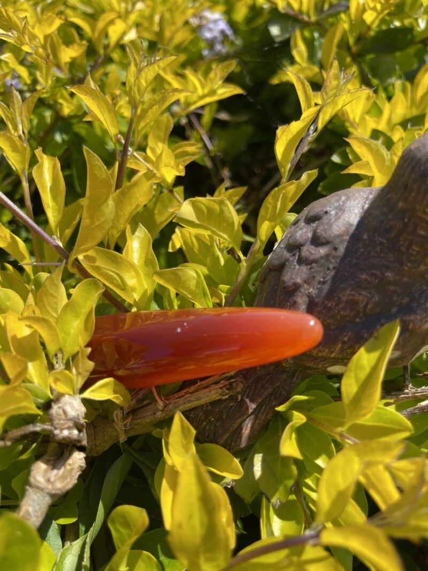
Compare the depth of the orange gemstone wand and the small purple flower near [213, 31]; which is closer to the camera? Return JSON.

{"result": "orange gemstone wand"}

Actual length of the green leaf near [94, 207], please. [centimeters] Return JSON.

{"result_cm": 4.3}

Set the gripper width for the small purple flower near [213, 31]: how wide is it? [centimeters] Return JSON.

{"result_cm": 2.2}

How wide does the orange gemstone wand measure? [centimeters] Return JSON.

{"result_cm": 2.6}

